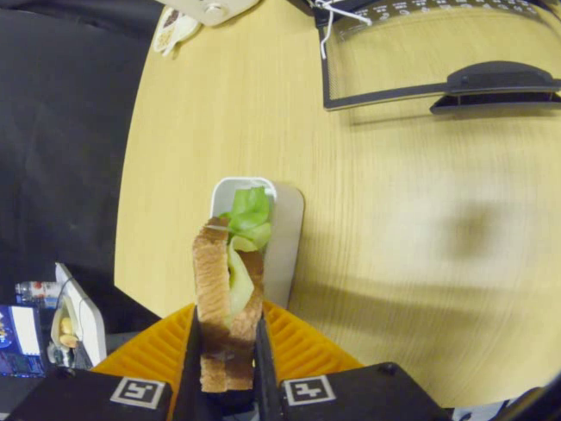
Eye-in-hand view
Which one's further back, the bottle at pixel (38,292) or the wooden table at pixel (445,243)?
the bottle
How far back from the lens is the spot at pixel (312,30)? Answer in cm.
approximately 25.3 centimeters
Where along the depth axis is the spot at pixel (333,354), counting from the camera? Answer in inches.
approximately 3.7 inches
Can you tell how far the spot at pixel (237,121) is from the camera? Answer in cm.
approximately 31.3 centimeters
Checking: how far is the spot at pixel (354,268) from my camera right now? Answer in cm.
approximately 22.8 centimeters
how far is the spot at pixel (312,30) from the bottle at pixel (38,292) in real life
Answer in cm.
approximately 118.6 centimeters
